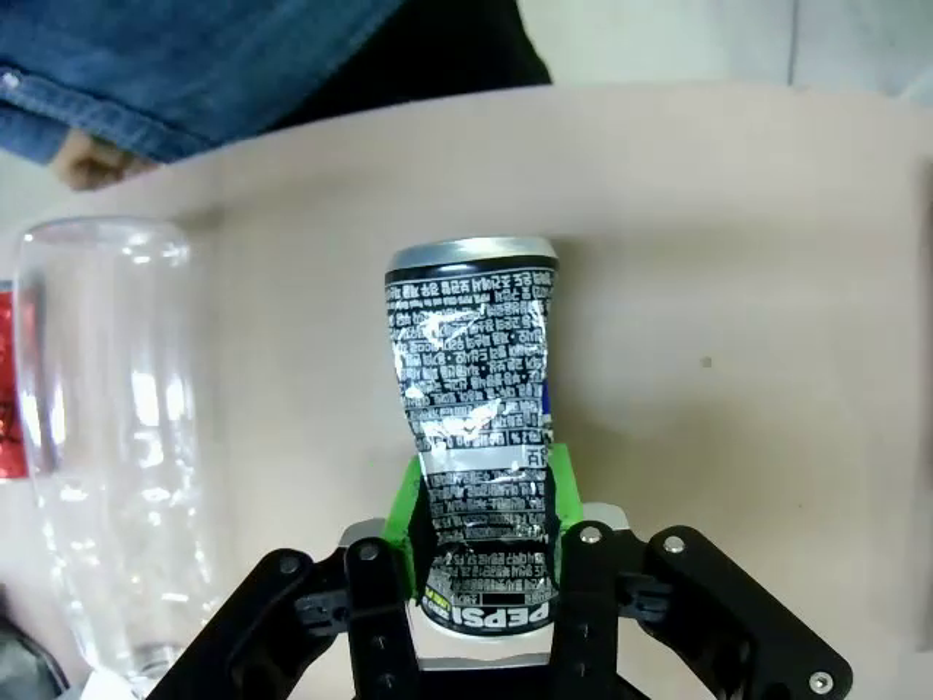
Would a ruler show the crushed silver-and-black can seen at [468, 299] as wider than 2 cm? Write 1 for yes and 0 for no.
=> 1
